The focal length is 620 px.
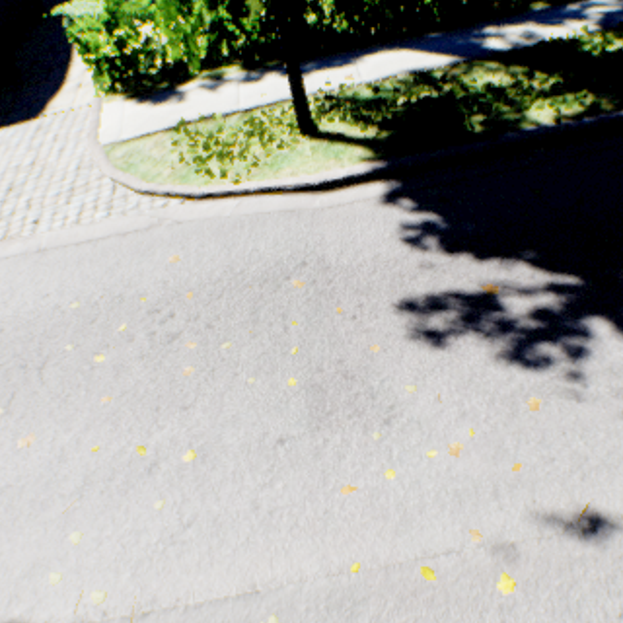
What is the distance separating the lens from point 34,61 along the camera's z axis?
465 inches

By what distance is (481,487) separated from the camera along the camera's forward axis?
404 centimetres

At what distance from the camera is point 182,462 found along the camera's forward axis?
4693mm

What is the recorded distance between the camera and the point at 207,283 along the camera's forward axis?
244 inches

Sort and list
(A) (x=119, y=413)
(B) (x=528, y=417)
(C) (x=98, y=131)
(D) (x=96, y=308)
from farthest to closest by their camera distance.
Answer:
(C) (x=98, y=131)
(D) (x=96, y=308)
(A) (x=119, y=413)
(B) (x=528, y=417)

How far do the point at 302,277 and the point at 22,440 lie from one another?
2.79 metres

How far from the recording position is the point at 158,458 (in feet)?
15.6

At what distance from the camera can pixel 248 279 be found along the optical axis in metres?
6.11

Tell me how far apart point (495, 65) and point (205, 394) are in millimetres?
5823

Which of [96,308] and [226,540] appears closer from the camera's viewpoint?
[226,540]

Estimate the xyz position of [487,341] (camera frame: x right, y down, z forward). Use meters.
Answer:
(1.43, 0.26, 4.96)

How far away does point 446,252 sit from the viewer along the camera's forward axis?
5.87 meters

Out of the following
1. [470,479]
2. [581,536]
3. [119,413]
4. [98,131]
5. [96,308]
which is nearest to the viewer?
[581,536]

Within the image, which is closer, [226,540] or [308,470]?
[226,540]

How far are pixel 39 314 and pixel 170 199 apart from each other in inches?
79.6

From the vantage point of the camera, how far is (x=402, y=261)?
5.89 meters

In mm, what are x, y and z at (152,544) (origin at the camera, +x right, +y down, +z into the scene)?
(-1089, 1615, 4237)

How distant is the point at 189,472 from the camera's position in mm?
4614

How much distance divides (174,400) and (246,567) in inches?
65.7

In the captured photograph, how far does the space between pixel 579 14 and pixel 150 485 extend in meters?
8.35

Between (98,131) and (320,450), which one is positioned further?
(98,131)

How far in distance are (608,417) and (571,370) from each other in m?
0.48

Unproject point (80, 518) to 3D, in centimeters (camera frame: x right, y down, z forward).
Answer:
(-167, 152, 450)
